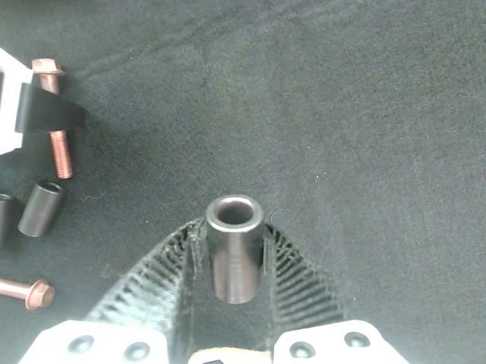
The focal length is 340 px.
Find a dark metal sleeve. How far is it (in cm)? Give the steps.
Position in the image: (48, 193)
Endpoints: (30, 236), (53, 182)
Size in pixels = √((53 − 30)² + (236 − 182)²) = 59 px
Real size ≈ 4.0 cm
Depth = focal length × real size ÷ size in pixels = 340 × 4.0 ÷ 59 = 23.1 cm
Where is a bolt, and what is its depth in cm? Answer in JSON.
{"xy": [46, 67], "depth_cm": 22.1}
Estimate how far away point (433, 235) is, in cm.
22.6
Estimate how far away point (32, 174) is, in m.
0.242
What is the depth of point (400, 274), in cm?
23.0
